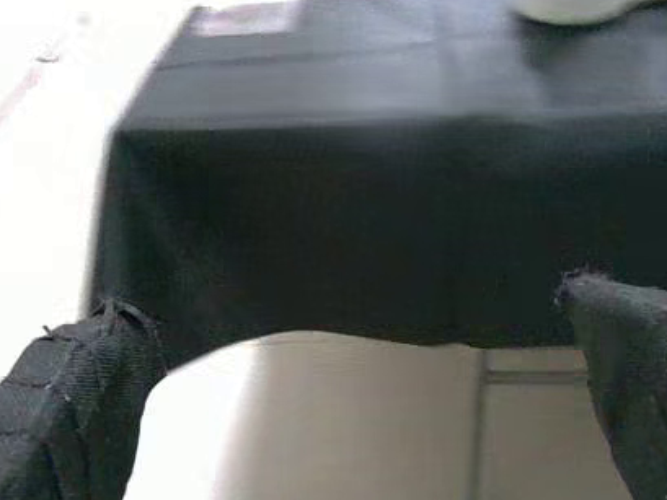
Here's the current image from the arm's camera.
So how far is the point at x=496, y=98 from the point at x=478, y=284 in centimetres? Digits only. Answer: 8.1
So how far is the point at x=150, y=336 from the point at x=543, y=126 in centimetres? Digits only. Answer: 21.6
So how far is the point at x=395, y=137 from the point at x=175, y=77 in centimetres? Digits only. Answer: 12.6
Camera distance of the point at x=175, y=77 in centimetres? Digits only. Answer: 33.6
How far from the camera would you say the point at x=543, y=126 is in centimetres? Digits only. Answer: 27.3
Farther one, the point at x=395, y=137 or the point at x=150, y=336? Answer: point at x=395, y=137
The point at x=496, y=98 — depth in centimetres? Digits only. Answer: 28.3
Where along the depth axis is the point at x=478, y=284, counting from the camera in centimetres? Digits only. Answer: 29.7
